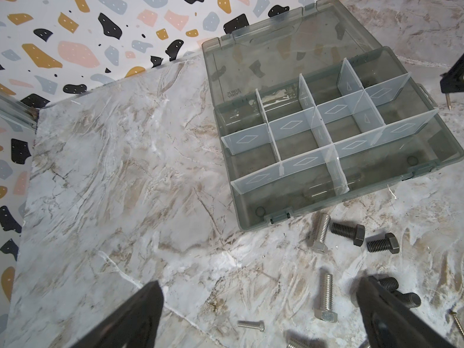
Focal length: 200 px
To slide the black bolt at <388, 243> toward the silver bolt at <242, 323>, which way do I push it, right or left, from the camera's view? Answer: Left
Seen from the camera, which direction should I sweep my arm to get from the silver bolt at <242, 323> over to the black bolt at <388, 243>: left or right? Answer: Right
In a coordinate system for this image where y increases upward, would the black bolt at <388, 243> get a higher y value than the silver bolt at <242, 323>? Answer: Yes
Scanning this photo from bottom to top, which do you reach first, the silver bolt at <242, 323> or the black bolt at <388, 243>? Answer: The silver bolt
